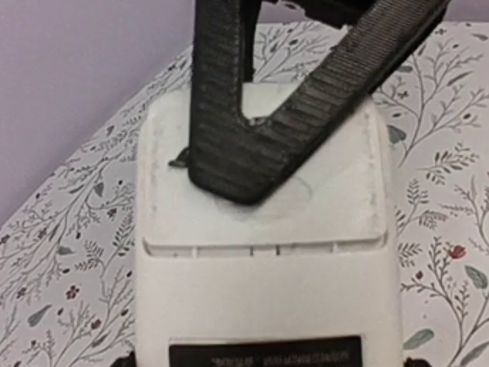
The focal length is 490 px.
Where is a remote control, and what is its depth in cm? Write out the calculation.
Position in the image: (266, 272)
Edge pixels: (135, 285), (398, 285)
Span in pixels = 398 - 135 = 263 px
True span: about 5.2 cm
Distance = focal length * true span / span in pixels = 490 * 5.2 / 263 = 9.7 cm
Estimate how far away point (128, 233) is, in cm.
47.6
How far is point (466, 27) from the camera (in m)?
0.54
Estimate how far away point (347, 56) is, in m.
0.09
